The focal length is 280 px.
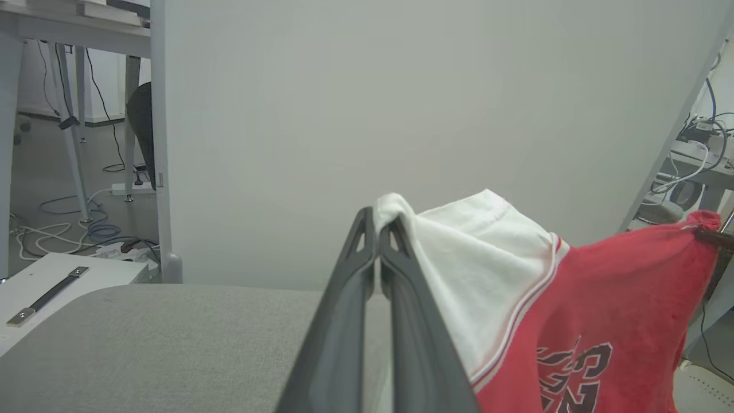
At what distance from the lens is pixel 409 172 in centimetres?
65.8

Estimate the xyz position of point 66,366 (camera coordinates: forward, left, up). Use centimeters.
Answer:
(30.2, 35.2, -20.2)

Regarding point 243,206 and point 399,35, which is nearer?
point 399,35

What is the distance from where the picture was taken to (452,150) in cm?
64.4

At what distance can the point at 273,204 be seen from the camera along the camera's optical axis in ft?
2.195

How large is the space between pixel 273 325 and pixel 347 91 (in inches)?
17.99

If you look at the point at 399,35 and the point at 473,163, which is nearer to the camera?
the point at 399,35

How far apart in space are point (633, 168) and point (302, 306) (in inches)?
33.77

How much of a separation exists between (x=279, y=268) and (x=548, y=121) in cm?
74.7

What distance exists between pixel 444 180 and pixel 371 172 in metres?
0.176

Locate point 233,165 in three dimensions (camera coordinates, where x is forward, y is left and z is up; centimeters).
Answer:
(62.9, 29.9, 6.8)

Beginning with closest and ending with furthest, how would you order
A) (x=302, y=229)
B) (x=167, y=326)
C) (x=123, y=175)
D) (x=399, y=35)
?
(x=167, y=326) → (x=399, y=35) → (x=302, y=229) → (x=123, y=175)

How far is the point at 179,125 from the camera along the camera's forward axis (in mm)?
591

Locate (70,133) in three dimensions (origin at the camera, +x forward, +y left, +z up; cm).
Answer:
(99.5, 110.8, 23.3)

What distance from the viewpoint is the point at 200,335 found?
376 mm

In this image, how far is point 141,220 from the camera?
1.236 m

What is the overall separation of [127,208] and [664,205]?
3416 mm

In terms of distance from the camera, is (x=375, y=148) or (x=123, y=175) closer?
(x=375, y=148)

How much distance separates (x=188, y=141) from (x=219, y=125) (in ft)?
0.268

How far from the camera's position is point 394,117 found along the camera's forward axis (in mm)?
610

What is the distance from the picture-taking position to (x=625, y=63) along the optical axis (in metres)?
0.592

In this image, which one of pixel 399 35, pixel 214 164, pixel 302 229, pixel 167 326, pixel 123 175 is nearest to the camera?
pixel 167 326

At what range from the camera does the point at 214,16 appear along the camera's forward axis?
519 millimetres
